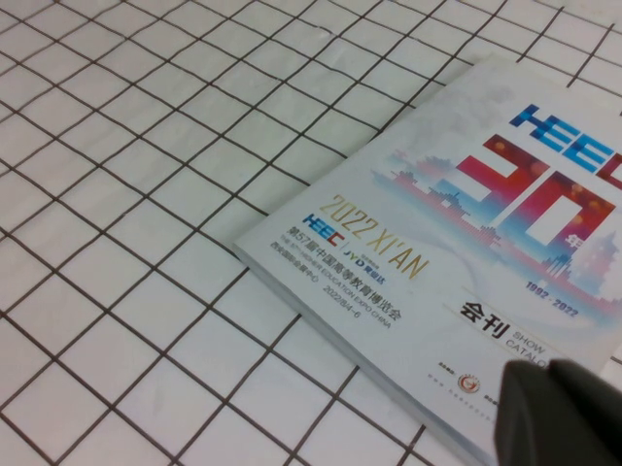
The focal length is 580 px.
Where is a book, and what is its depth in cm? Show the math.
Location: (452, 254)
Edges: (382, 135), (595, 371)
Span in the image = sqrt((595 - 382)**2 + (371 - 135)**2) = 318 px
True span ~ 21.5 cm
Distance = focal length * true span / span in the image = 580 * 21.5 / 318 = 39.2 cm
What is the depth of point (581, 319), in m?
0.35
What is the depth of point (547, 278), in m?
0.37
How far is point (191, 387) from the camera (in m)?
0.33
